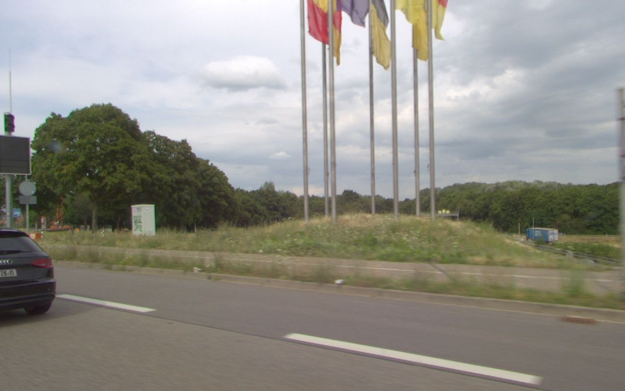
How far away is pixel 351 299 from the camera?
882cm

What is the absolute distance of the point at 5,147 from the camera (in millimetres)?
21874

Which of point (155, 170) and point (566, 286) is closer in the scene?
point (566, 286)

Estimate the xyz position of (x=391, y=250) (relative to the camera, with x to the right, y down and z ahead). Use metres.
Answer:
(2.82, 1.89, 15.97)

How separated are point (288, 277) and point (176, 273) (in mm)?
3781

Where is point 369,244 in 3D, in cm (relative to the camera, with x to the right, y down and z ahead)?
(207, 173, 1643)

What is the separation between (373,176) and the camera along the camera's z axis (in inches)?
1300

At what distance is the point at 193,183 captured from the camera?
53094mm

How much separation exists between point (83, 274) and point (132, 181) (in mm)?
30213

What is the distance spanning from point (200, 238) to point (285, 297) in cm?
1256

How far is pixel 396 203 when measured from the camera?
82.3 feet

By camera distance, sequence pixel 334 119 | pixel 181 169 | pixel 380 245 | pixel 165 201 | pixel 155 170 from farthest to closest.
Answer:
pixel 181 169
pixel 165 201
pixel 155 170
pixel 334 119
pixel 380 245

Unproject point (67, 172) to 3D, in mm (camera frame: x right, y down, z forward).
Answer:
(-20697, -1820, 40319)

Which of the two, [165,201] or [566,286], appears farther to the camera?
[165,201]

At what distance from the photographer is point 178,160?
55.3m

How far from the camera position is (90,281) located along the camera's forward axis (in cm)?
1160

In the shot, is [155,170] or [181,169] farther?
[181,169]

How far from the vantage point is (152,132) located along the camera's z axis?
182ft

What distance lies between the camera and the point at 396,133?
82.8 feet

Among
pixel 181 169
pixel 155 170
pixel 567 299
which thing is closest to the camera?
pixel 567 299

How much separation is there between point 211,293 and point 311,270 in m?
2.20

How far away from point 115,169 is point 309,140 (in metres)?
22.1

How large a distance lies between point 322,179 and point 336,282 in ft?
73.3
